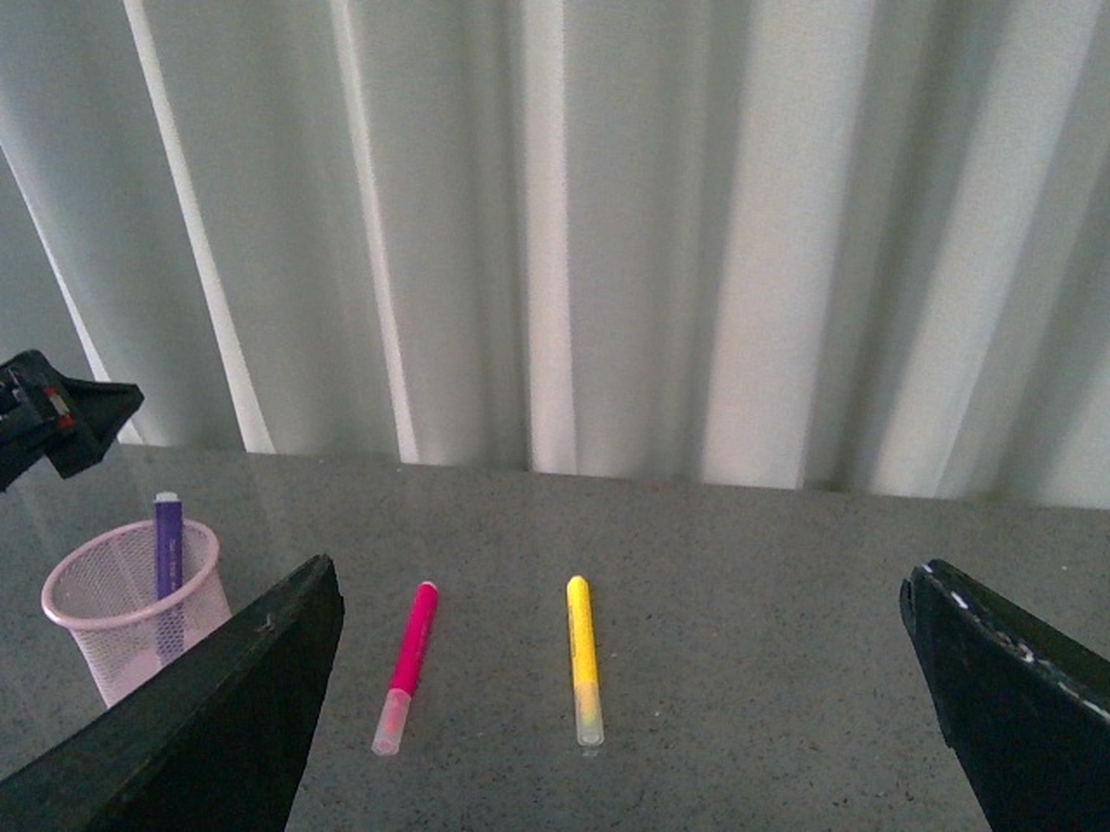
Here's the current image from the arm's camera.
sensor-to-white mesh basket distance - 41.0 centimetres
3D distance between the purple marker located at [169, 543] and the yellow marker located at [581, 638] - 26.2 centimetres
